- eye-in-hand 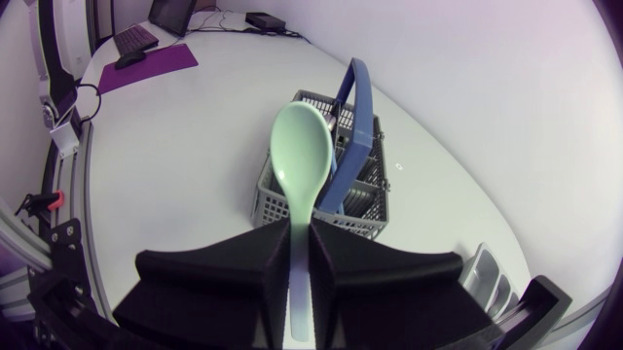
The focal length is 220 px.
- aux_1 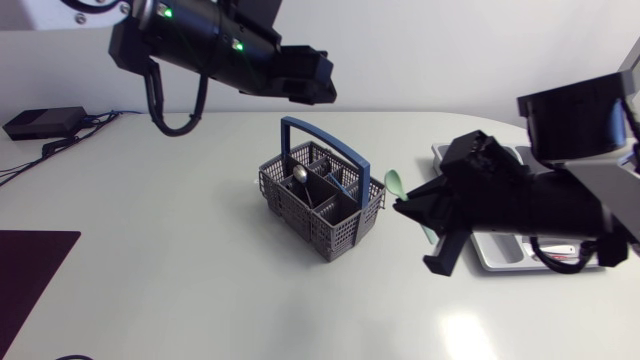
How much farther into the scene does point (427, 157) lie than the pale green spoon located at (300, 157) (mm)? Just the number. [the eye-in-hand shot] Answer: 441
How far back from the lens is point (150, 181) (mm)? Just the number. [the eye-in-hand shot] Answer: 312
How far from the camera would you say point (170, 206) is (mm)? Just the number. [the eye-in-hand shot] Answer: 297
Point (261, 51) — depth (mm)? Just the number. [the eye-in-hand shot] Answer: 747
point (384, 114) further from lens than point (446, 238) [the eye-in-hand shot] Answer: yes
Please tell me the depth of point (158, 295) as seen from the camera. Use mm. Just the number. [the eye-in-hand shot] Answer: 35
